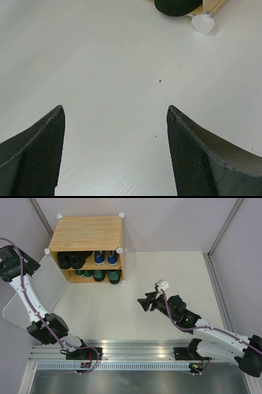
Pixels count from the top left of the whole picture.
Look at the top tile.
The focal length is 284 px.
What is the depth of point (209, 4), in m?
0.43
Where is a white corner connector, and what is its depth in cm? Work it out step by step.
Location: (201, 22)
Edges: (191, 24), (214, 24)
Apparent span = 214 - 191 = 23 px
Real span ≈ 3.5 cm
Depth = focal length × real span / apparent span = 284 × 3.5 / 23 = 43.2 cm
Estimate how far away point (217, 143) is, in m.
0.09
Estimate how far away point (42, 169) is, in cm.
10.3
